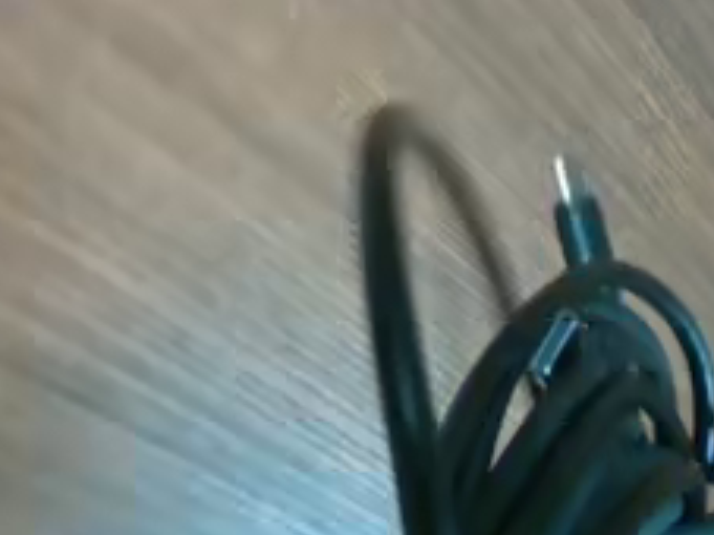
[request] How far off is the plug located at (x=570, y=202) from the spot at pixel (x=331, y=165)? Give it in centimeters. Reply in plain English.
[reply] They're about 7.9 cm apart.
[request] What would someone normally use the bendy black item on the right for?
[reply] It is normally used to carry power or data between electronic devices.
[request] i need the depth for the plug located at (x=570, y=202)
Give it in centimeters. Reply in plain English.
[reply] Somewhere near 28.8 cm.
[request] Tell me how far into the scene the spot at pixel (x=55, y=95) sits, measured from the camera. Give it in centimeters. Reply in plain English.
[reply] 21.0 cm.
[request] Okay, the spot at pixel (x=460, y=86) versus the spot at pixel (x=77, y=470): which one's closer to the camera? Reply in plain English.
[reply] The spot at pixel (x=77, y=470) is the nearer one.
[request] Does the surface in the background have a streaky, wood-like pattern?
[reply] Yes, the surface has a streaky, wood-like pattern.
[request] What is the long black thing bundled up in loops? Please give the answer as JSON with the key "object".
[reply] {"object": "cable"}
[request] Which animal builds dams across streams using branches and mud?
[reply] A beaver
